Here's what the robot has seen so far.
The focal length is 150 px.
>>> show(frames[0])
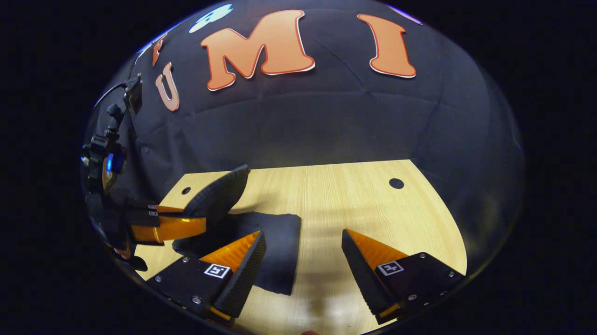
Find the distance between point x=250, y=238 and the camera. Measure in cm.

12.9 cm.

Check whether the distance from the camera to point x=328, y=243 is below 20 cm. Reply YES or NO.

NO.

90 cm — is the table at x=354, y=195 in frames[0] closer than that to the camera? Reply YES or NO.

YES.

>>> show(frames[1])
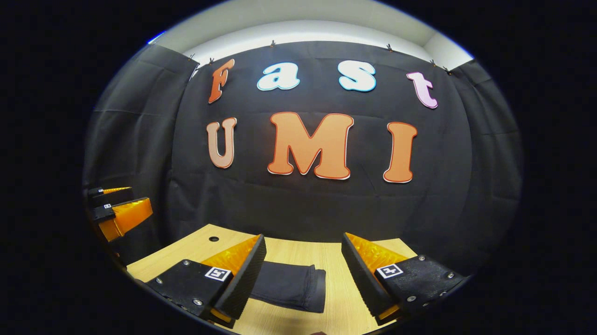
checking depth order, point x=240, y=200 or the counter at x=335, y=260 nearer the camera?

The counter at x=335, y=260.

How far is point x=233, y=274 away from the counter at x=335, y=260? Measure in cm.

59.4 cm.

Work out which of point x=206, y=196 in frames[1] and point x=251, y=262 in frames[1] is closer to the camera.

Point x=251, y=262 in frames[1].

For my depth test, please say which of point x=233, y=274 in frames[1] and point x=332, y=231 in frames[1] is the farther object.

Point x=332, y=231 in frames[1].

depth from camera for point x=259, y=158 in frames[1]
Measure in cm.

68.6 cm.

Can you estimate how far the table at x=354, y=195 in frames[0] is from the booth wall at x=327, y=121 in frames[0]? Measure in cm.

27.2 cm.

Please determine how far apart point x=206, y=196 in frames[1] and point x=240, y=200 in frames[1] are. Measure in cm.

26.3 cm.

